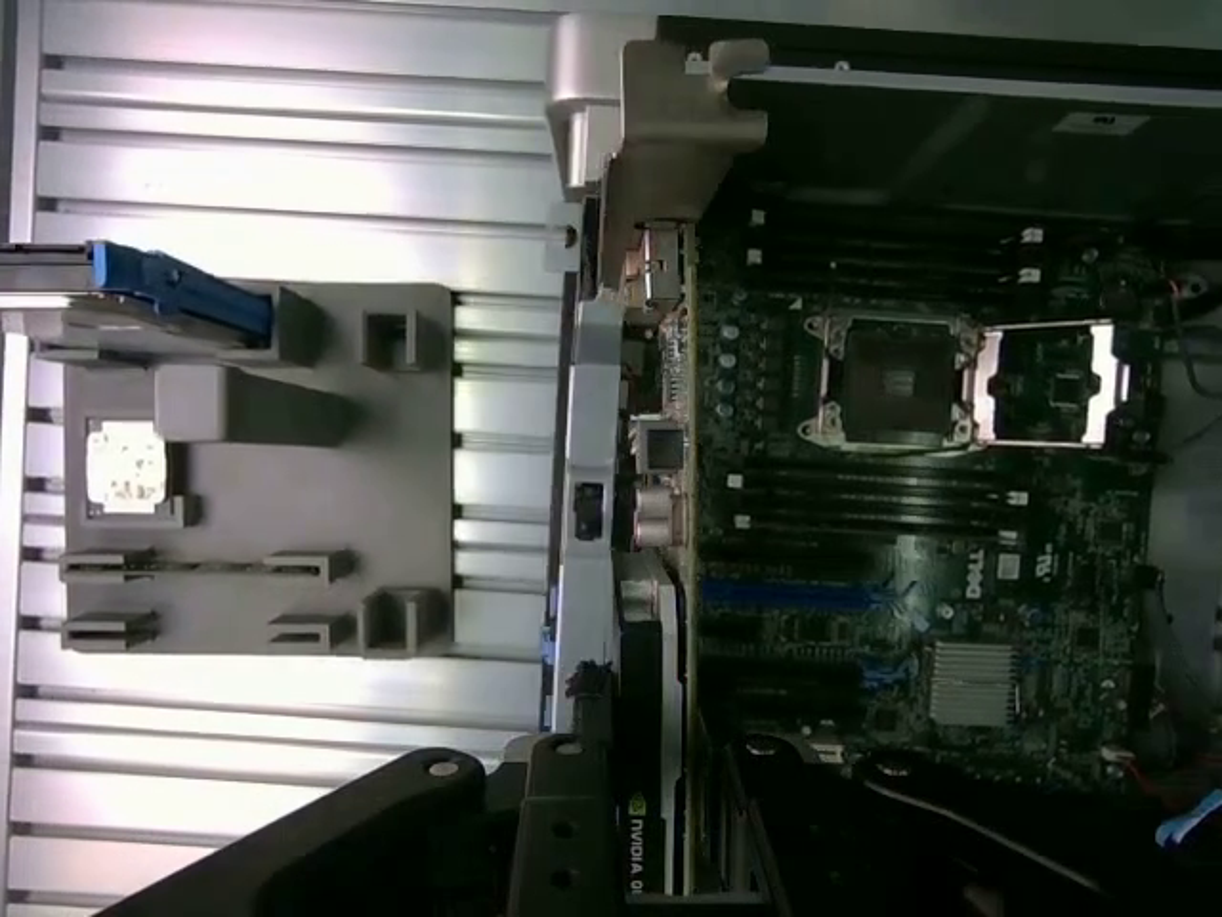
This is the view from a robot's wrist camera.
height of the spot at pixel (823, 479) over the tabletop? Approximately 1.6 centimeters
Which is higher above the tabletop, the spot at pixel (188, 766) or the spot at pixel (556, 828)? The spot at pixel (556, 828)
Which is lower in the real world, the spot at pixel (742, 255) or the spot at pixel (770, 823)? The spot at pixel (742, 255)
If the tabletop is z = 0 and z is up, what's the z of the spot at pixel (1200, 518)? Approximately 0.0 centimeters
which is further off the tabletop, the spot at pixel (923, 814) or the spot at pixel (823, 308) The spot at pixel (923, 814)
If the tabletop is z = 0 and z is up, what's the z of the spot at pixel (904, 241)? Approximately 1.6 centimeters
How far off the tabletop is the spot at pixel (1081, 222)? Approximately 1.5 centimeters
